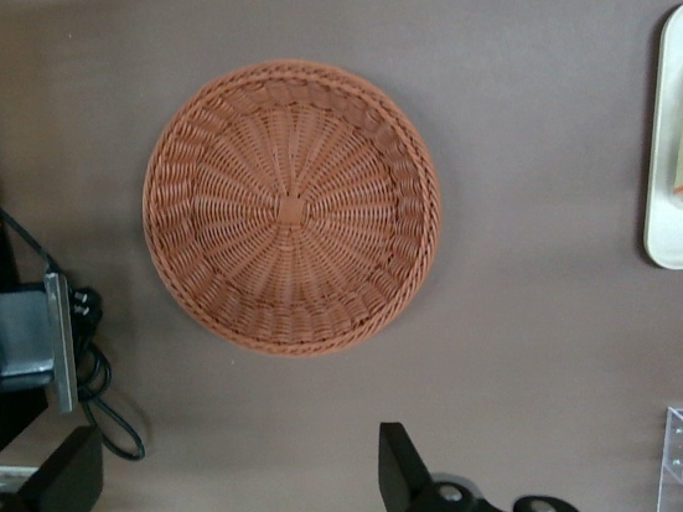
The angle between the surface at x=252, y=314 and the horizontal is 56 deg.
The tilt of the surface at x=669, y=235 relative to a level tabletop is 1 deg.
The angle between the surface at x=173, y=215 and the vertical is 33 deg.
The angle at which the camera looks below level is 74 deg.
